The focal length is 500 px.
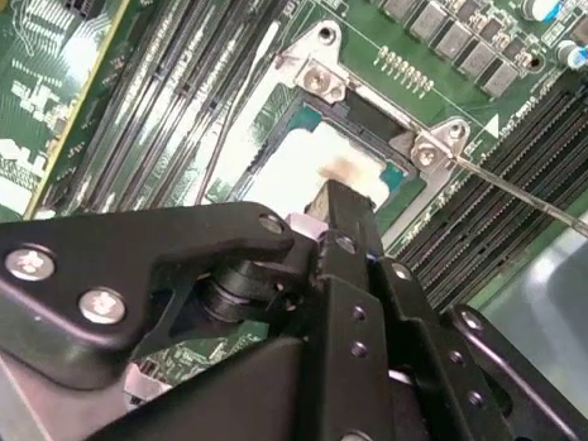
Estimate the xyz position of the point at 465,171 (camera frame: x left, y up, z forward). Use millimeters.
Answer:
(-64, 18, 186)

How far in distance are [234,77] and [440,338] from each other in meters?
0.113

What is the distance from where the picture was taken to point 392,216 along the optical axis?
19.4cm

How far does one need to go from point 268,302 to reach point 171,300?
23mm

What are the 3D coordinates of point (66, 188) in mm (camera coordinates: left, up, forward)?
(83, 11, 185)

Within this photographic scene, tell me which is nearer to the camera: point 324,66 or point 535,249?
point 324,66

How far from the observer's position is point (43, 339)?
63 millimetres

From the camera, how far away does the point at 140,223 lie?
0.091 meters

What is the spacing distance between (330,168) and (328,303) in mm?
95

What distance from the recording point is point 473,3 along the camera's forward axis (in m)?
0.158

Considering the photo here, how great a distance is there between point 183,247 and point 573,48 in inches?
5.50

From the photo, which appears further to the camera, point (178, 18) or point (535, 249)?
point (535, 249)

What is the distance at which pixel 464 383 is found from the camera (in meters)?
0.086

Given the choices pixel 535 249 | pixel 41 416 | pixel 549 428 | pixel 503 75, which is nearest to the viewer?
pixel 41 416

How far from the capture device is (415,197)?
0.190 metres

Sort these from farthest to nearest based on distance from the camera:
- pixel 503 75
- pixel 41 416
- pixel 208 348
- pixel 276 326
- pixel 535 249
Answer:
pixel 208 348 > pixel 535 249 > pixel 503 75 > pixel 276 326 > pixel 41 416

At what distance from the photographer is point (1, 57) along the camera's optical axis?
6.73 inches

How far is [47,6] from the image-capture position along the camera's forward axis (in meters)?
0.163

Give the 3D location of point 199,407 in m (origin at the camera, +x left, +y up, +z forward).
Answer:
(0.013, -0.025, 0.065)

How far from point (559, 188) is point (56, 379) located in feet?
0.592

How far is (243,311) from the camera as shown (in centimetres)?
10.9

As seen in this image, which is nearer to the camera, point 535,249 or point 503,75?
point 503,75
